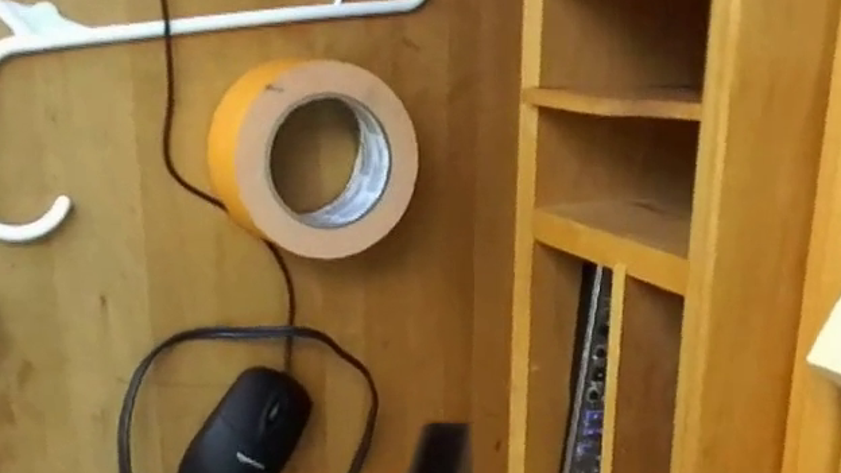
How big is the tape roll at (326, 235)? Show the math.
Actual span ≈ 12.4 cm
Edge pixels: (209, 159), (417, 159)
Span in pixels = 417 - 209 = 208 px
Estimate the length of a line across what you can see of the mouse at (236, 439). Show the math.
Actual span ≈ 5.8 cm
Edge pixels: (206, 417), (279, 471)
Span in pixels = √((279 - 206)² + (471 - 417)²) = 91 px
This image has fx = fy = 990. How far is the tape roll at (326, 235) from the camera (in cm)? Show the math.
Depth = focal length × actual span / span in pixels = 990 × 12.4 / 208 = 59.0 cm
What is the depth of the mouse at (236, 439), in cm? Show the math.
Depth = focal length × actual span / span in pixels = 990 × 5.8 / 91 = 63.1 cm
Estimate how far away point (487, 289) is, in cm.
74.4
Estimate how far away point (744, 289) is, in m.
0.358
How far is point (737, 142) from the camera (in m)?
0.341
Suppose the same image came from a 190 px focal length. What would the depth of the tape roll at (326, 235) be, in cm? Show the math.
Depth = focal length × actual span / span in pixels = 190 × 12.4 / 208 = 11.3 cm
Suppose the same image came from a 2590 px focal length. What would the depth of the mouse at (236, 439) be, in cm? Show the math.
Depth = focal length × actual span / span in pixels = 2590 × 5.8 / 91 = 165.1 cm
